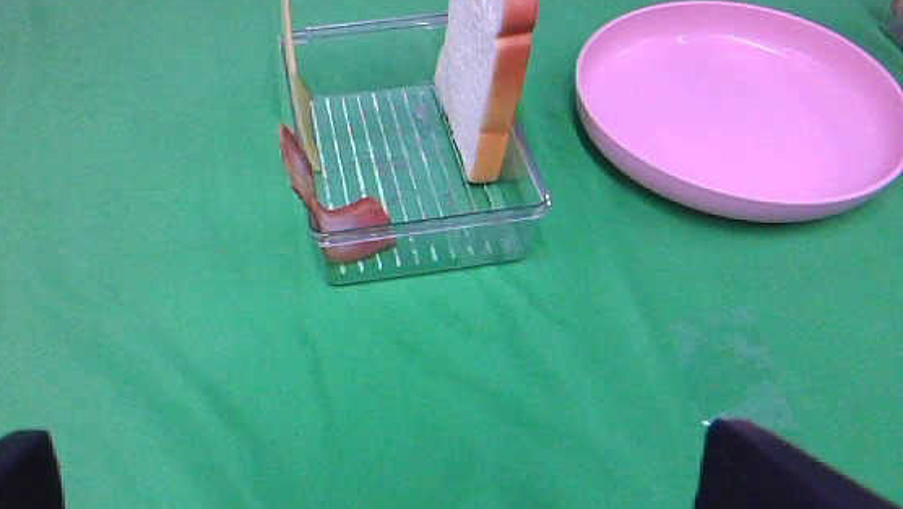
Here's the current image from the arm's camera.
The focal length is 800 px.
### Seen from my wrist camera, is the bread slice at 492,0 above or below my line, and how far, in inches?
Just 2.1 inches up.

### Measured only along the gripper's pointing direction, how far away from the fingertips is the bread slice at 492,0, in inches?
It's 14.3 inches.

### How far must I translate sideways so my jaws align with the bread slice at 492,0, in inches?
Just about 2.6 inches right.

